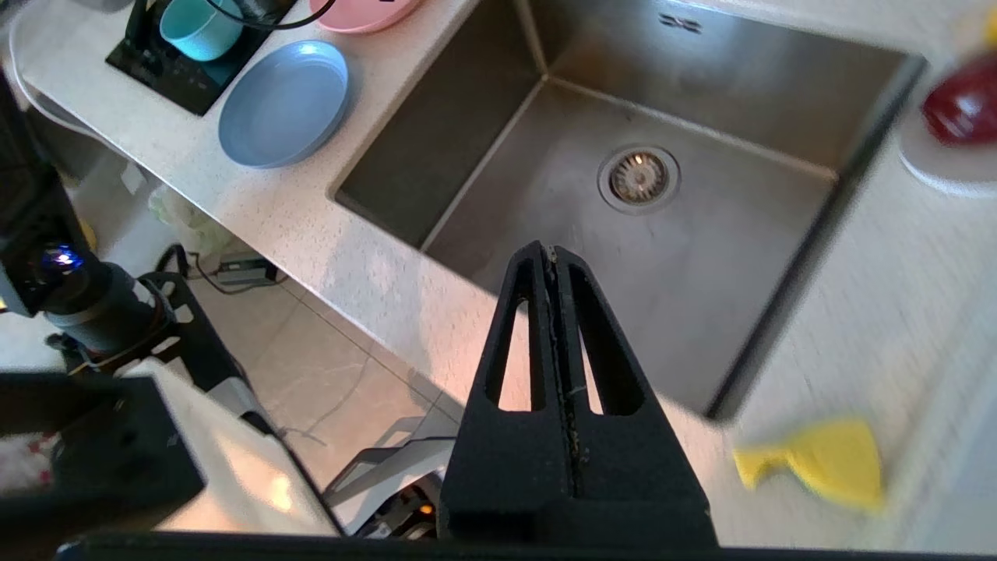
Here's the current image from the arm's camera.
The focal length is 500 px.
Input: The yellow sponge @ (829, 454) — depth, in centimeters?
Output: 36.6
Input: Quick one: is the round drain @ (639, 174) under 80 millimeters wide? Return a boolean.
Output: False
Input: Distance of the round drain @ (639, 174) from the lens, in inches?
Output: 29.7
